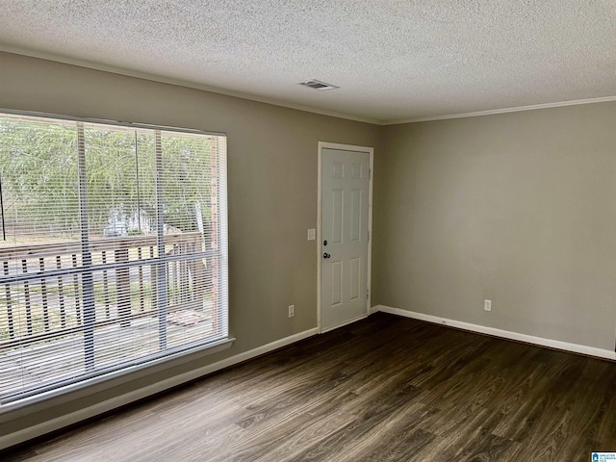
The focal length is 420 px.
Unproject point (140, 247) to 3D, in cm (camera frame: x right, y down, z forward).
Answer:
(-123, 12, 311)

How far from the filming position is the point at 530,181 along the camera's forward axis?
4.27 metres

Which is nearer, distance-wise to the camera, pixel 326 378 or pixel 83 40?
pixel 83 40

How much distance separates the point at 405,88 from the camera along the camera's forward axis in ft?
11.2

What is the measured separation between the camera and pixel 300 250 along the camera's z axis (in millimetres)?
4359

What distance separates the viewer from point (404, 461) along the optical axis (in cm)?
249

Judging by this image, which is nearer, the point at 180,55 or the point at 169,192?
the point at 180,55

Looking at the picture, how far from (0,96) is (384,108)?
10.5 feet

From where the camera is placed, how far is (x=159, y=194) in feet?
10.4

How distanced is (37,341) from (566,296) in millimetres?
4460

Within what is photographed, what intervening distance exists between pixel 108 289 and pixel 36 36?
1596 mm

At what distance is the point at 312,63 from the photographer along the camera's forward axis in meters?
2.74

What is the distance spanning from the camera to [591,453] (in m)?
2.54

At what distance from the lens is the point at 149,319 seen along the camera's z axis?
10.5 ft

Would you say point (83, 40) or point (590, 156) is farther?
point (590, 156)

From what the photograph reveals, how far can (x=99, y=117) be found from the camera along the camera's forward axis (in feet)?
9.32

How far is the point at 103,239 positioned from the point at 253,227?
1.33 meters

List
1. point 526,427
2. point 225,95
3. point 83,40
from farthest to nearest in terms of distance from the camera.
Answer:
point 225,95 > point 526,427 > point 83,40

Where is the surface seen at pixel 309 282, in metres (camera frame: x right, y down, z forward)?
(0.02, 0.54, 4.49)

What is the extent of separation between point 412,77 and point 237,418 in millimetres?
2725

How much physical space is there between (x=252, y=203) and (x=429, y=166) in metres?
2.28

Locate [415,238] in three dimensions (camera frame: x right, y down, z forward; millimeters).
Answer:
(1300, 87, 5141)

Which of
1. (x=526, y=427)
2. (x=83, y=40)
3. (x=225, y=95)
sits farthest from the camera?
(x=225, y=95)
